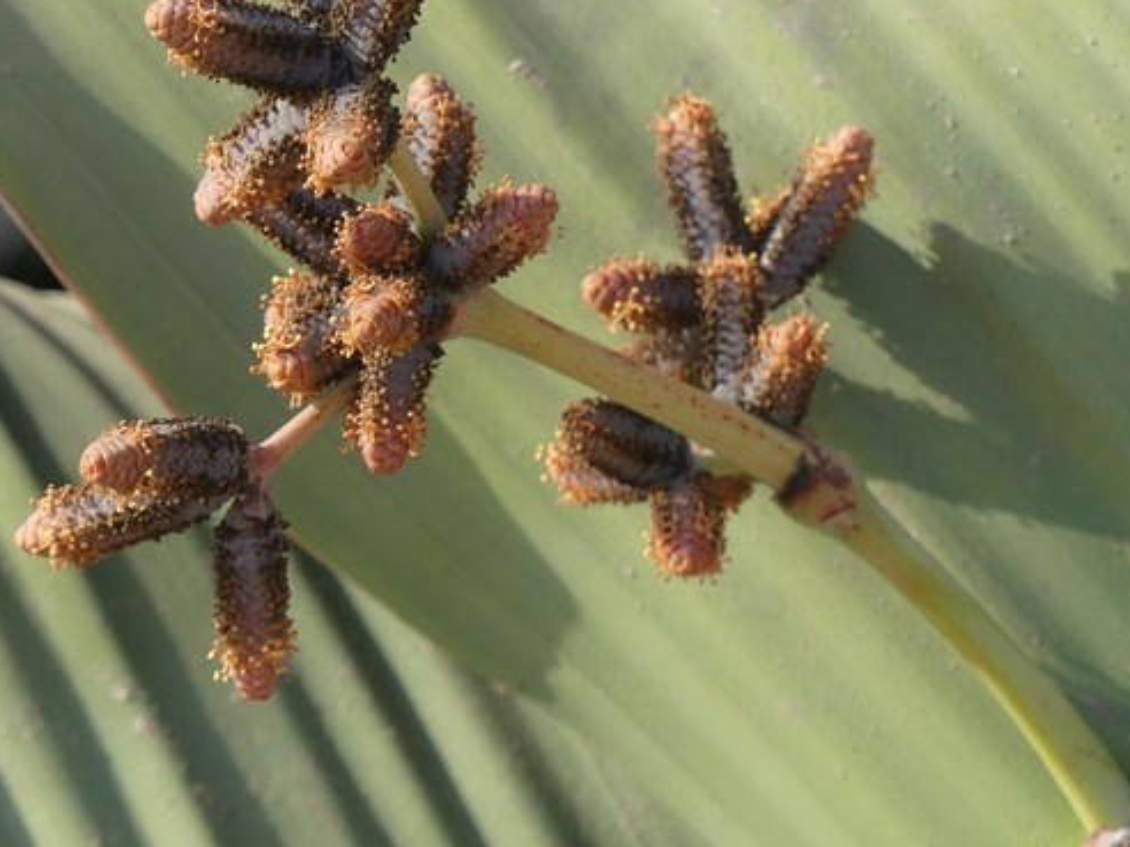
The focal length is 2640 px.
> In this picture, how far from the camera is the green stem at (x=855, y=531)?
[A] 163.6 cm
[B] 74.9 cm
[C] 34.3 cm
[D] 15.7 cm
[C]
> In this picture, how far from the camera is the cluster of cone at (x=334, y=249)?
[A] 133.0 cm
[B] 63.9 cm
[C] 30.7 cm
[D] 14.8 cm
[C]
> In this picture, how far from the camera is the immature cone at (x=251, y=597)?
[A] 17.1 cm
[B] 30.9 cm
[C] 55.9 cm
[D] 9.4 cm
[B]
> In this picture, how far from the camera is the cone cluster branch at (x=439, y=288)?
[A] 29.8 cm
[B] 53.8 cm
[A]
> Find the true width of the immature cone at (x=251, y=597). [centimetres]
0.9 cm
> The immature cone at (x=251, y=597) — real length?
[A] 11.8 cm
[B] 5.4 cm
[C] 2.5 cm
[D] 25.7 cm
[C]
